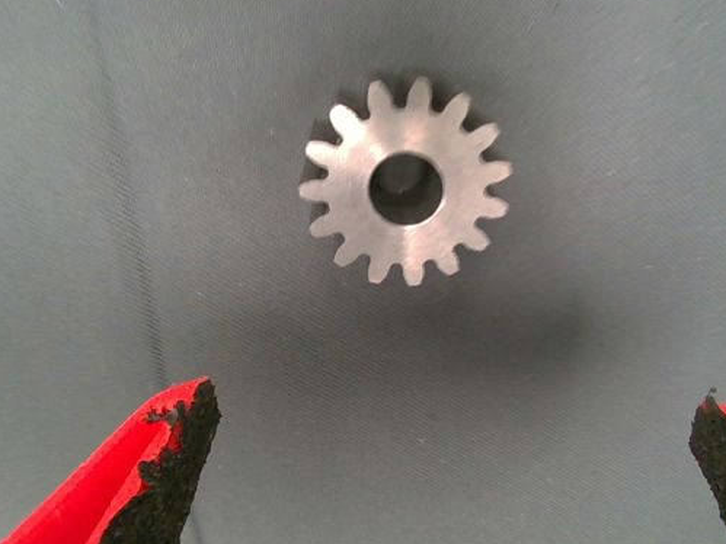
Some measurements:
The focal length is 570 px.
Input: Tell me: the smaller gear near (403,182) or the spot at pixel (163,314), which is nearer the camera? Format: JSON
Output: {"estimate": "smaller gear near (403,182)"}
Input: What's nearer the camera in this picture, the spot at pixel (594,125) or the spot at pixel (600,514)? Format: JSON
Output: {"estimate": "spot at pixel (594,125)"}
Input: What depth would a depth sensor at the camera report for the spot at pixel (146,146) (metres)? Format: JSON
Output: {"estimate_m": 0.134}
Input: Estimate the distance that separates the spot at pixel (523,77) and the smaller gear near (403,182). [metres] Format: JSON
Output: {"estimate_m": 0.040}
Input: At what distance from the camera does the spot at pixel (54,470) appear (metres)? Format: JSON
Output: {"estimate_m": 0.171}
